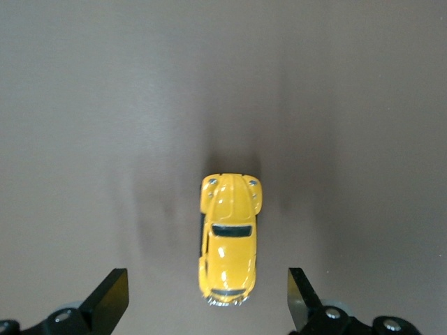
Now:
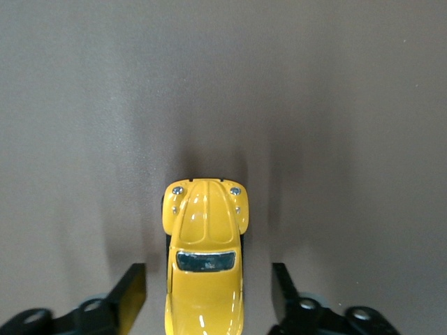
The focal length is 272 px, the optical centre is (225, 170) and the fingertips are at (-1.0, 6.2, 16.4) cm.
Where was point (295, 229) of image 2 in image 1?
[295, 211]
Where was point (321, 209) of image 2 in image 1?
[315, 195]
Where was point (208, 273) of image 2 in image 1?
[233, 238]
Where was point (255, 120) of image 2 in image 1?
[266, 125]
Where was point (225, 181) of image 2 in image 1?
[246, 176]
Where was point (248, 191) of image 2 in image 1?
[261, 181]
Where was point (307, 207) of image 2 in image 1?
[305, 194]
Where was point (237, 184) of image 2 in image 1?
[254, 178]
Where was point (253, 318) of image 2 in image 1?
[263, 276]
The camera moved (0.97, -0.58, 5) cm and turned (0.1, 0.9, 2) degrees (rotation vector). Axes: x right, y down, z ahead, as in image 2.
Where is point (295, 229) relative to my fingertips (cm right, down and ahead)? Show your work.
Match in image 1: (295, 211)
Lens distortion: small
Without the rotation = (295, 211) rotated by (-0.1, -0.9, -2) degrees = (292, 209)
Disparity in y = 209 − 229 = -20 px
Pixels from centre = 209 − 170 = 39 px
Depth = (focal length × move down − pixels from centre × move ahead) ÷ disparity = (272 × (-0.58) − 39 × 5) ÷ (-20) = (-157.76 − 195) ÷ (-20) = -352.76 ÷ (-20) = 17.6 cm
Right of the camera = (x − centre x) × depth ÷ focal length = (295 − 225) × 17.6 ÷ 272 = 4.5 cm
Down from the camera = (y − centre y) × depth ÷ focal length = (229 − 170) × 17.6 ÷ 272 = 3.8 cm
Offset = (right, down, depth) − fingertips = (4.5, 3.8, 17.6) − (-1.0, 6.2, 16.4) = (5.5, -2.4, 1.2) cm
If I closed now, would that point be between the fingertips? no
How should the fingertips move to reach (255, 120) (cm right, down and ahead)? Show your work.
Match in image 1: (266, 125)
Lens distortion: small
Without the rotation = (266, 125) rotated by (-0.1, -0.9, -2) degrees = (260, 124)
Disparity in x = 260 − 255 = 5 px, too small to triangulate
Depth ≈ 15.9 cm
Right of the camera = (x − centre x) × depth ÷ focal length = (255 − 225) × 15.9 ÷ 272 = 1.8 cm
Down from the camera = (y − centre y) × depth ÷ focal length = (120 − 170) × 15.9 ÷ 272 = -2.9 cm
Offset = (right, down, depth) − fingertips = (1.8, -2.9, 15.9) − (-1.0, 6.2, 16.4) = (2.8, -9.1, -0.5) cm
If I closed now, would that point be between the fingertips? no
